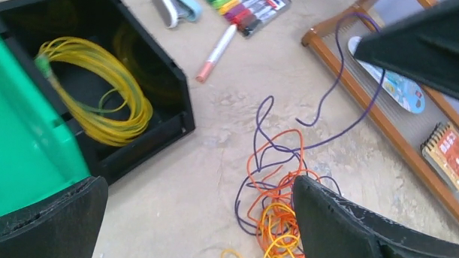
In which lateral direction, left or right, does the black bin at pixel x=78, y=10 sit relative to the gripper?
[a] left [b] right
a
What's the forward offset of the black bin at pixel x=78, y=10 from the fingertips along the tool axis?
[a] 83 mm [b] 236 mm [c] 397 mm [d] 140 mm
b
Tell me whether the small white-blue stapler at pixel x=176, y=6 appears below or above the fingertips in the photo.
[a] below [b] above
b
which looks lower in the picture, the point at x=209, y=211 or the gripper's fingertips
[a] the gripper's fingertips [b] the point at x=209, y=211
b
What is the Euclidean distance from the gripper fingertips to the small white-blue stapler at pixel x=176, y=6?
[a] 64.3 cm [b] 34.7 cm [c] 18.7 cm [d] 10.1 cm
b
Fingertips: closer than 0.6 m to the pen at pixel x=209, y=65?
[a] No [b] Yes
b
